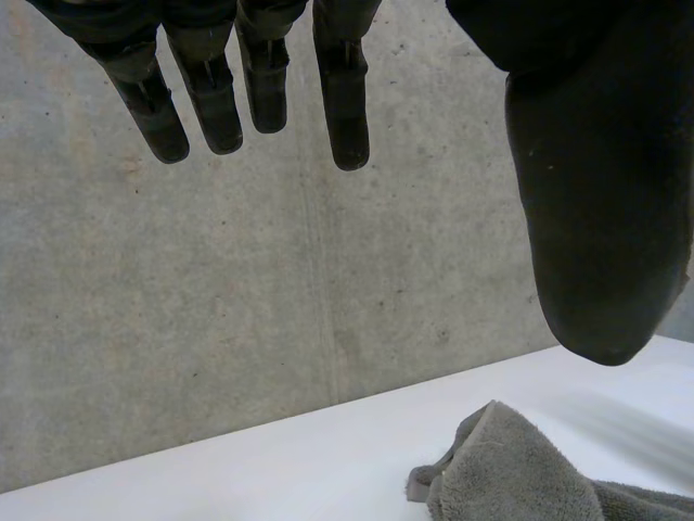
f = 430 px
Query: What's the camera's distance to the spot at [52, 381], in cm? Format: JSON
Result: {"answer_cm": 56.8}
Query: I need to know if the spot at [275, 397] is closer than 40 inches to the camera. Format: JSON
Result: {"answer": true}
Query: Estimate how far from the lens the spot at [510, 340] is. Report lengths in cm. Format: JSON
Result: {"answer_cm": 81.4}
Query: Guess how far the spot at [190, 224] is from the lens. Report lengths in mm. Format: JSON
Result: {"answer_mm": 612}
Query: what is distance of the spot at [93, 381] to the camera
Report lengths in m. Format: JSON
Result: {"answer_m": 0.585}
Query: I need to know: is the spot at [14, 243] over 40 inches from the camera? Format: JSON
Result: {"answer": false}
